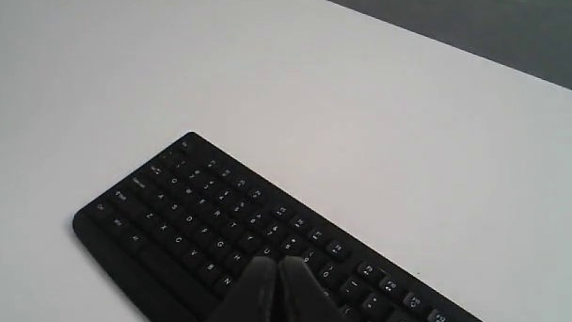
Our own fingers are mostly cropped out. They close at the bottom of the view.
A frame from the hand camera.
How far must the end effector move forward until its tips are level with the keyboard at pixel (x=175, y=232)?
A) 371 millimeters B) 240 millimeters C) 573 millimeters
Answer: B) 240 millimeters
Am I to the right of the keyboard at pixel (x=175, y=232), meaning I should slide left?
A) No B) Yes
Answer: B) Yes
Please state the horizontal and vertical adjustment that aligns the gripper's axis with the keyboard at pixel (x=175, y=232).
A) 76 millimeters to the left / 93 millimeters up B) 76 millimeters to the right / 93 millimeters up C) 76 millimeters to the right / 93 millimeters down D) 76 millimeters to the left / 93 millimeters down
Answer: D) 76 millimeters to the left / 93 millimeters down
